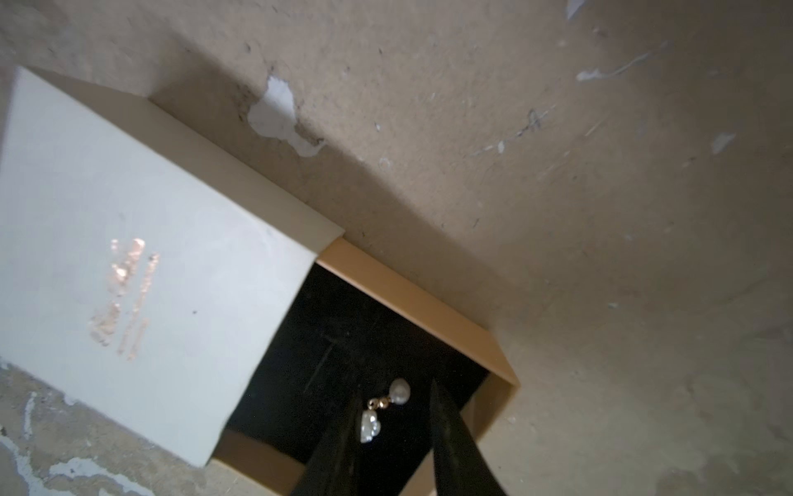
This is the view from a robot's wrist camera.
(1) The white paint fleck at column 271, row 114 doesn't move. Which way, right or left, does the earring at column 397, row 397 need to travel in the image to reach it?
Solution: left
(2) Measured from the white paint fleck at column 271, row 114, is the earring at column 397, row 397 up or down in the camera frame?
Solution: down
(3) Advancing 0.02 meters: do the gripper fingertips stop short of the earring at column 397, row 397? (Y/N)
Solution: N
